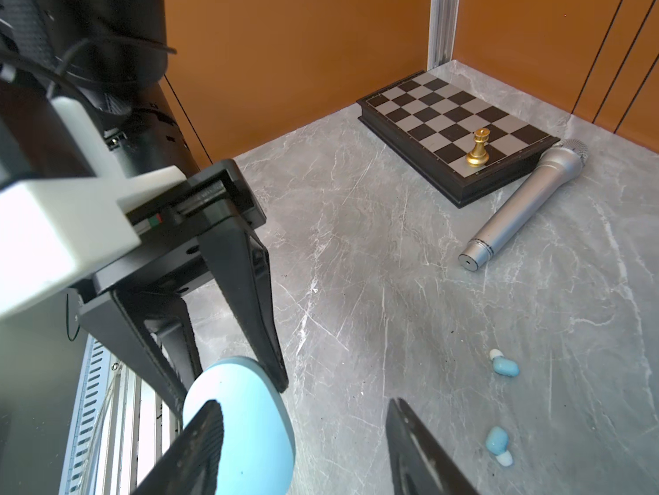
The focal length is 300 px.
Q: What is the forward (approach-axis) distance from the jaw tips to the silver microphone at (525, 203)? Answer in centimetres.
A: 29.1cm
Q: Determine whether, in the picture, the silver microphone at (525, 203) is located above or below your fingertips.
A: Above
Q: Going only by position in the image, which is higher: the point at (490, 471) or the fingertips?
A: The fingertips
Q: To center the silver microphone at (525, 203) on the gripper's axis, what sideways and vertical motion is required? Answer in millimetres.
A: Right by 285mm, down by 38mm
